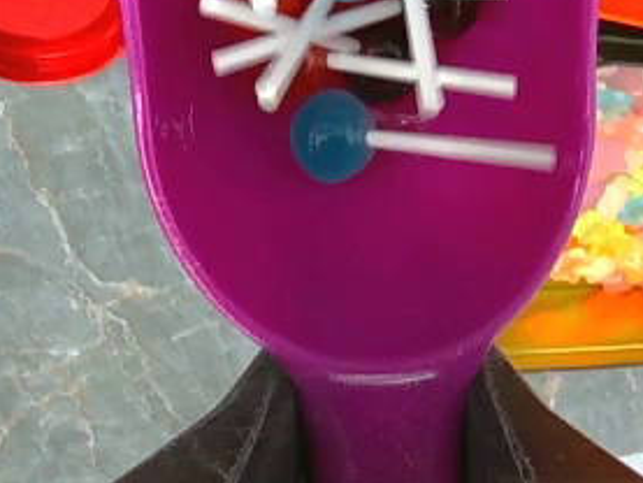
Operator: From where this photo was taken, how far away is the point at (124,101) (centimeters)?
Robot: 32.3 centimeters.
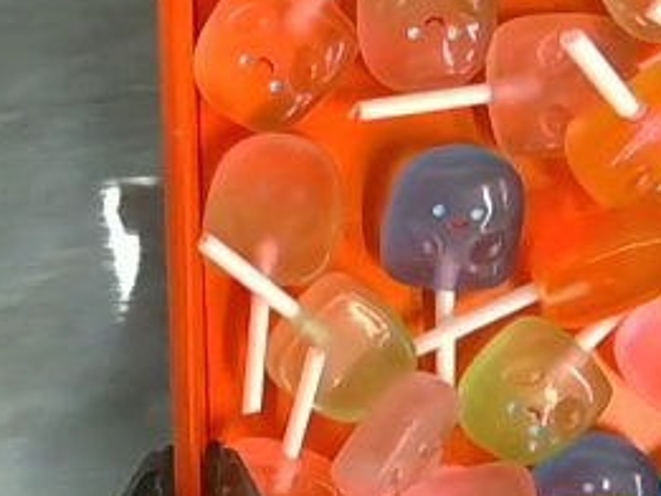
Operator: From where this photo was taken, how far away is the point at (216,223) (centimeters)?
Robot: 14.9 centimeters.
